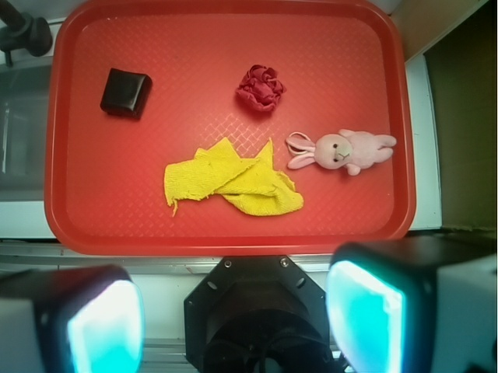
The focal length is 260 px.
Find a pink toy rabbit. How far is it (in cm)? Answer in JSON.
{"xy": [342, 151], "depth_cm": 26.1}
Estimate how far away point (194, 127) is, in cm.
28.6
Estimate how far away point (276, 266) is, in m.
0.267
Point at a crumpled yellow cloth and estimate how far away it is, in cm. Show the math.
Position in the image: (232, 181)
Edges: (164, 176), (289, 177)
Apparent span = √((289 − 164)² + (177 − 176)²) = 125 px
Actual span ≈ 13.2 cm
Depth = focal length × actual span ÷ apparent span = 260 × 13.2 ÷ 125 = 27.5 cm
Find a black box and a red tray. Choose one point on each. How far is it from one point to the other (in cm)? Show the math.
Black box: pixel (125, 92), depth ≈ 26.4 cm
Red tray: pixel (234, 234), depth ≈ 28.0 cm
Difference in the image plane ≈ 18.9 cm
Depth difference = 28.0 − 26.4 = 1.6 cm
Total distance = √(difference in the image plane² + depth difference²) = √(18.9² + 1.6²) = 19.0 cm
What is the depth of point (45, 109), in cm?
29.8
